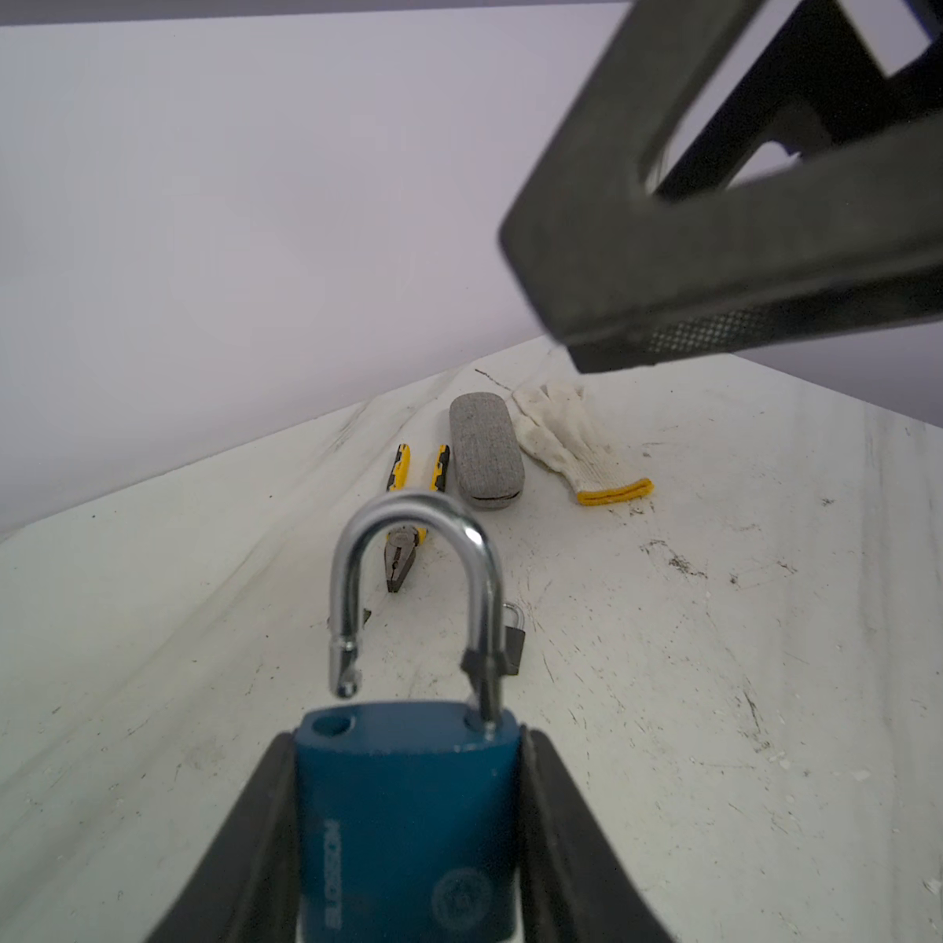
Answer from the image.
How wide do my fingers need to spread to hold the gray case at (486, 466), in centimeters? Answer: That'd be about 6.3cm.
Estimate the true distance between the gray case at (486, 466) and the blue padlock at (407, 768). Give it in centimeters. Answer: About 39.1cm, straight-line.
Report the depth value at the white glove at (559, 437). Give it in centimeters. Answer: 53.2cm from the camera.
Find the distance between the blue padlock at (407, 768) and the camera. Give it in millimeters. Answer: Looks like 82mm.
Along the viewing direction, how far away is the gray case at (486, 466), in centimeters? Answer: 46.5cm.
